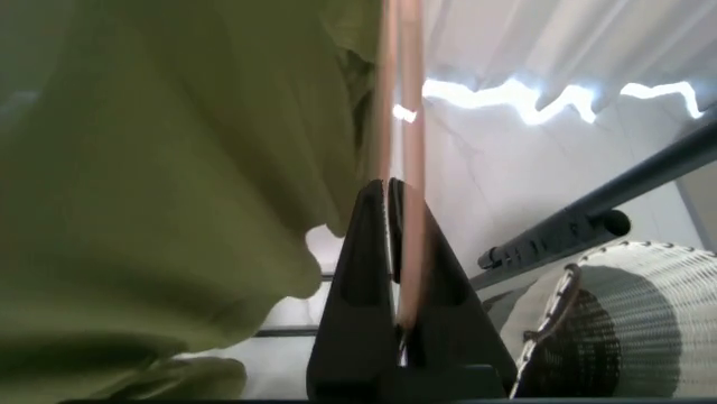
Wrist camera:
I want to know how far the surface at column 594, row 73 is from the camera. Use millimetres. Approximately 1076 millimeters.
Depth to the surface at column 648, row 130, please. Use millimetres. Approximately 1175 millimeters.
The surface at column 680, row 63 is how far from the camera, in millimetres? Approximately 1038 millimeters.
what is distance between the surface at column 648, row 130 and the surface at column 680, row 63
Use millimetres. Approximately 218 millimeters.
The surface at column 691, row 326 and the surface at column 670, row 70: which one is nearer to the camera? The surface at column 691, row 326.
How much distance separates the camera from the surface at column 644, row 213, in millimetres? Approximately 1091 millimeters.
